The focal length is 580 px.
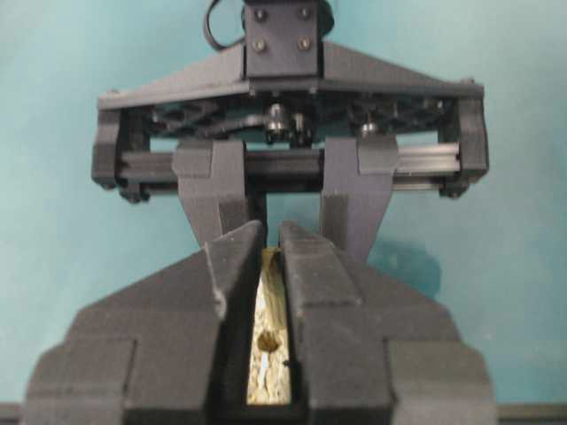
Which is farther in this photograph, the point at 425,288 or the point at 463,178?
the point at 425,288

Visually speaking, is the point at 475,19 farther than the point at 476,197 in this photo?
Yes

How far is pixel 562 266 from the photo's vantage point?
0.810ft

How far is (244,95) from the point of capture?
0.209 m

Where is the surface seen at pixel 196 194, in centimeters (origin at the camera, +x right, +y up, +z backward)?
(-3.0, 0.9, -20.6)

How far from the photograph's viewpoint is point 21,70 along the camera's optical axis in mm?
419

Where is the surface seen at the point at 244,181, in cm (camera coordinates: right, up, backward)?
(-1.3, 1.4, -20.6)

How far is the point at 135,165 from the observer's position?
219 millimetres

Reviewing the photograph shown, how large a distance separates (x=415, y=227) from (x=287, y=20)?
4.67 inches

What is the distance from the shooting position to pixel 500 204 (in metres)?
0.277

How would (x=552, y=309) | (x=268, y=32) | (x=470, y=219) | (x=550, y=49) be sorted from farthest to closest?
(x=550, y=49) → (x=470, y=219) → (x=552, y=309) → (x=268, y=32)

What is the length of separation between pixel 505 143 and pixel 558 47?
0.117 meters

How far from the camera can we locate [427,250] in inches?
10.31

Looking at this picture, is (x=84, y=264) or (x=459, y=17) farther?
(x=459, y=17)

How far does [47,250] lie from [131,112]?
101 mm

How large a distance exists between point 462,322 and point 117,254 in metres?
0.160

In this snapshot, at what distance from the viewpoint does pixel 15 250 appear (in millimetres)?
287

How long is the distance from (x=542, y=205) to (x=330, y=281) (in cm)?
21.1

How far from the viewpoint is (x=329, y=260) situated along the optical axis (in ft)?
0.371

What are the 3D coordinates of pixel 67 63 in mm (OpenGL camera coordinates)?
(-154, 115, -419)

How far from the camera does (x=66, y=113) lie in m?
0.371

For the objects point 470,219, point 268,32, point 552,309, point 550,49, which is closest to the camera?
point 268,32

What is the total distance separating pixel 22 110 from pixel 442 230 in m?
0.281
